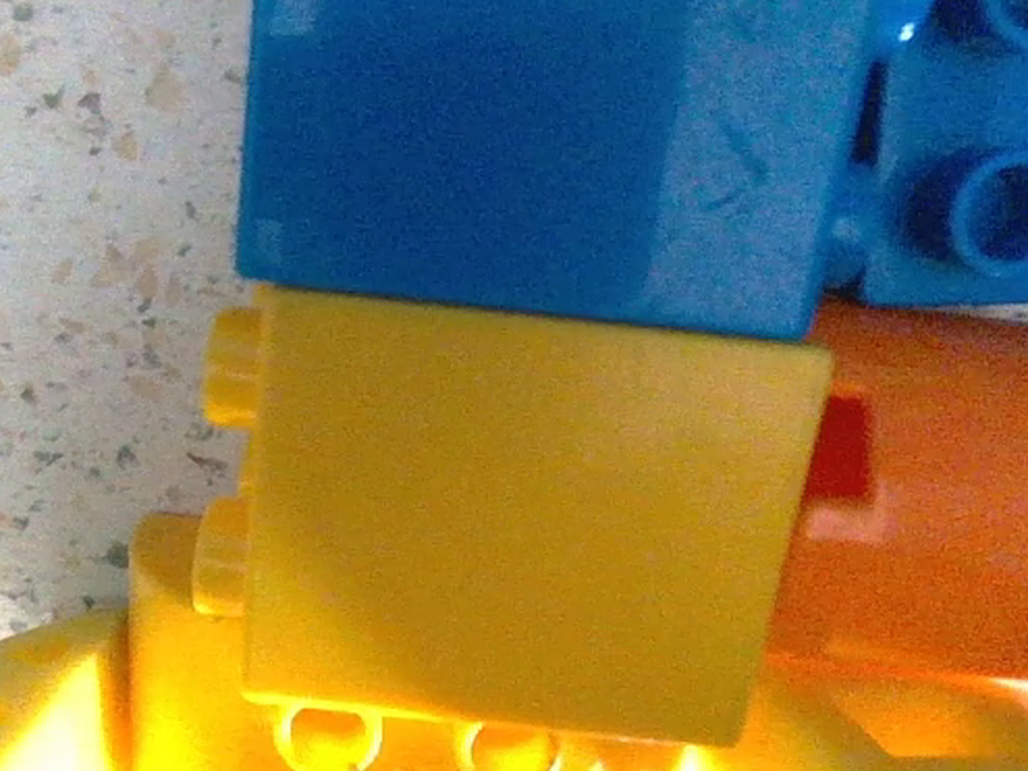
- grip width for the yellow lego located at column 516, row 520: 0.038 meters
